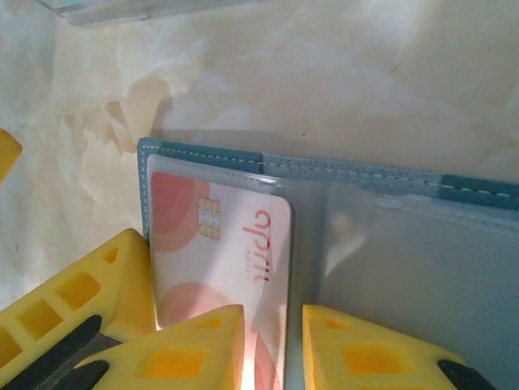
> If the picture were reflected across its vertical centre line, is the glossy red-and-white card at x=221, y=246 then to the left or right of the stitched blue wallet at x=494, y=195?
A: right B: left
A
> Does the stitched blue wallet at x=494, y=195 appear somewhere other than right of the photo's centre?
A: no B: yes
A
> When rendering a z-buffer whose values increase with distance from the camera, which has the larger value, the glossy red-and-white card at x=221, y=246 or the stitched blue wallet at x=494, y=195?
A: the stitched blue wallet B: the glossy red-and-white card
B
